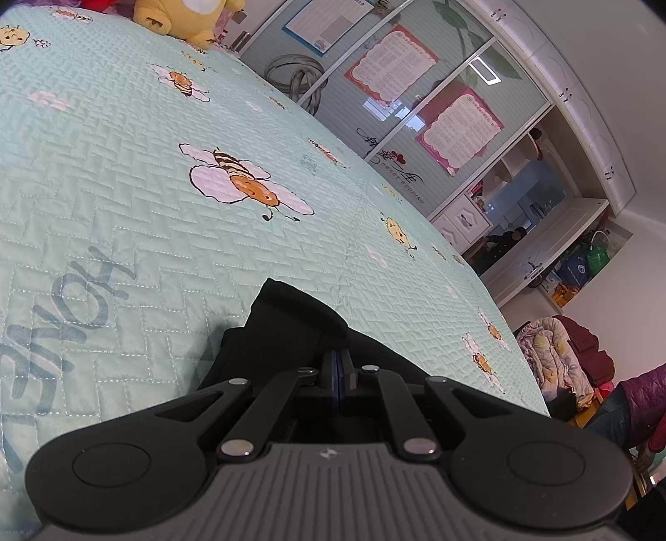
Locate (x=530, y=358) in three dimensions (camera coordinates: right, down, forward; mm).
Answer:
(1145, 424, 1439)

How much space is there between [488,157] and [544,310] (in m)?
1.457

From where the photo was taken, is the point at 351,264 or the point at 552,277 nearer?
the point at 351,264

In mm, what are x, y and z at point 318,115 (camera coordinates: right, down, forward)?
(-62, -1266, 2113)

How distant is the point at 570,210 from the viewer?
2436 mm

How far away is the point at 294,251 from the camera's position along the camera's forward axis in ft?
0.983

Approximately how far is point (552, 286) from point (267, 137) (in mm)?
3000

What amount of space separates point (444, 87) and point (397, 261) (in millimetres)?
2081

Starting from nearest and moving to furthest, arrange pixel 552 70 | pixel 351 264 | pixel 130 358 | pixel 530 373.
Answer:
1. pixel 130 358
2. pixel 351 264
3. pixel 530 373
4. pixel 552 70

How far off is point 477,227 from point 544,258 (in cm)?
77.0

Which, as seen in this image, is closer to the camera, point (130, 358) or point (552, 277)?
point (130, 358)

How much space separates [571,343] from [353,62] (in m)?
2.378

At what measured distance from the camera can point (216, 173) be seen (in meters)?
0.292

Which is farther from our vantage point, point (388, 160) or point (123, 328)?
point (388, 160)

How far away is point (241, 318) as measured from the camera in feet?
0.616

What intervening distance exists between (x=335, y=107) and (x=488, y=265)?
245.4 centimetres

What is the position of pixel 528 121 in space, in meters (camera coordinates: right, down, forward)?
(1.615, -1.291, 1.853)

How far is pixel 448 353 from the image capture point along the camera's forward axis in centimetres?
43.0

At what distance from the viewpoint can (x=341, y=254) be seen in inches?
15.00

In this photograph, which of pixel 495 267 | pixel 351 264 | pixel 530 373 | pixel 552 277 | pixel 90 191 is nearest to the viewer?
pixel 90 191

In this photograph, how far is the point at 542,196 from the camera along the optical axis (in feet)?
8.790

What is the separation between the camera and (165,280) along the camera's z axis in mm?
159

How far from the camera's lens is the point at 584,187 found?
7.417 ft
